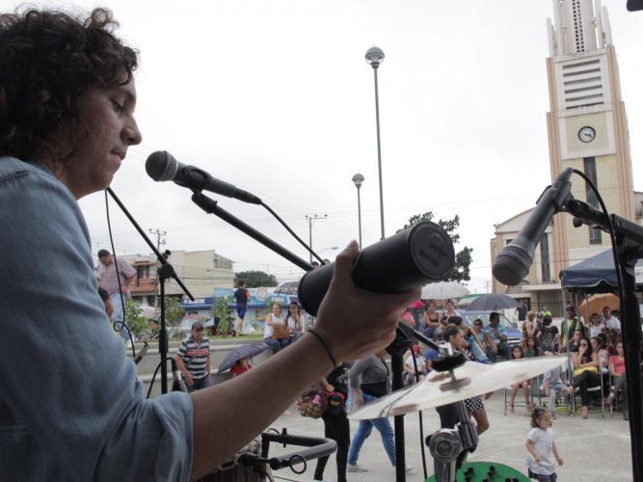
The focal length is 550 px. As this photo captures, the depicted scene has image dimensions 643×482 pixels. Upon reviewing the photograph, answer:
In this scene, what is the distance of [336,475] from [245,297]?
1315 cm

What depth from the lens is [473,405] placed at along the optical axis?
7224mm

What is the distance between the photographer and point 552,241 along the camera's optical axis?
1930 inches

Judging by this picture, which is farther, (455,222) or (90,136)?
(455,222)

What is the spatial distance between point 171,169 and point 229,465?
1170 mm

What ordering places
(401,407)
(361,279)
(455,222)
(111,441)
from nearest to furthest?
(111,441)
(361,279)
(401,407)
(455,222)

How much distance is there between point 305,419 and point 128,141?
10364mm

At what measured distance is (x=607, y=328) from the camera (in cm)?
1324

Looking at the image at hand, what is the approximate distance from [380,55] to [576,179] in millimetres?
33137

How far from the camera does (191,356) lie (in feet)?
31.4

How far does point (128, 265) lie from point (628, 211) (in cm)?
4920

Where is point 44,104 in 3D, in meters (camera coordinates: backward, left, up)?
(-1.05, 0.52, 0.25)

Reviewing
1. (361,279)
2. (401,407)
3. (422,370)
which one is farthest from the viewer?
(422,370)

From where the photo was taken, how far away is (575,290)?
1246 centimetres

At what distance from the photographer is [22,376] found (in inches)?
30.4

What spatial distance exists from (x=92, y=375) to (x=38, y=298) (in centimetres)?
13

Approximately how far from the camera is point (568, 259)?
47.1 m

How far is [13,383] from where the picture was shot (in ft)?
2.57

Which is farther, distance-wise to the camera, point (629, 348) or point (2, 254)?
point (629, 348)

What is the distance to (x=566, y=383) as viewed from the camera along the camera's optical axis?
449 inches

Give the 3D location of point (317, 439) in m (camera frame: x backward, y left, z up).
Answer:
(-2.67, 0.02, -0.96)

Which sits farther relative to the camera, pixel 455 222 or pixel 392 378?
pixel 455 222

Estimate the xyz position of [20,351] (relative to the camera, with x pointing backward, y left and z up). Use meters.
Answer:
(-0.77, 0.41, -0.15)
